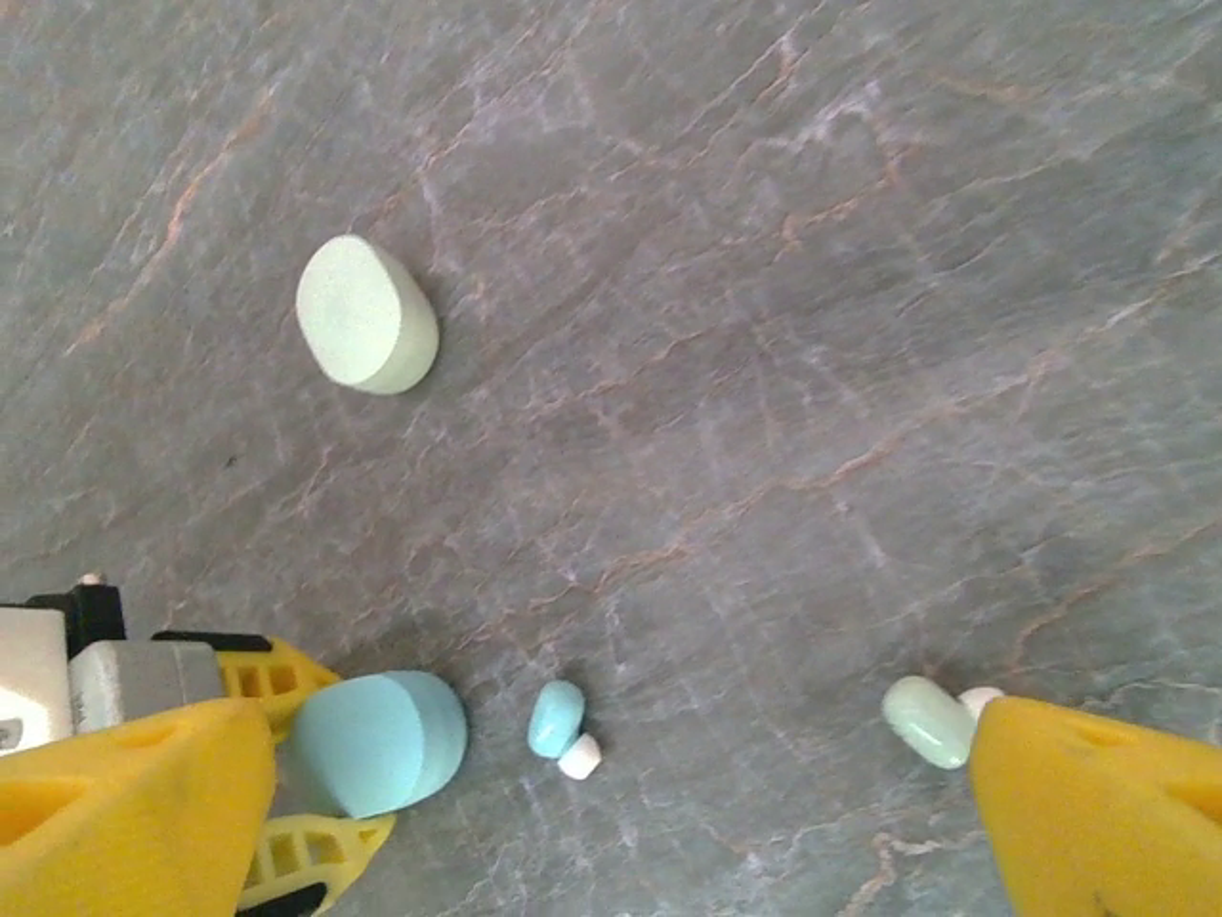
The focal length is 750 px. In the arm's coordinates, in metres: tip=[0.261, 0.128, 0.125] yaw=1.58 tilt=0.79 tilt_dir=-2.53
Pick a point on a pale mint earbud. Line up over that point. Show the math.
Pale mint earbud: at (925, 723)
Spot straight below the gripper: (836, 658)
Error right in the picture ≈ 0.022 m
Error up in the picture ≈ -0.012 m
Picture right, in the arm's axes = (cos(yaw), sin(yaw)) = (cos(1.58), sin(1.58)) = (-0.009, 1.000)
Picture up, in the arm's axes = (-sin(yaw), cos(yaw)) = (-1.000, -0.009)
Move = error right × picture right + error up × picture up = 0.022 × (-0.009, 1.000) + (-0.012) × (-1.000, -0.009) = (0.012, 0.022) m
Target = tip + move = (0.261, 0.128) + (0.012, 0.022) = (0.273, 0.150) m
Distance to move = √(0.012² + 0.022²) = 0.025 m
Already lined up (within 0.02 m)? 0.025 ≥ 0.02, so no
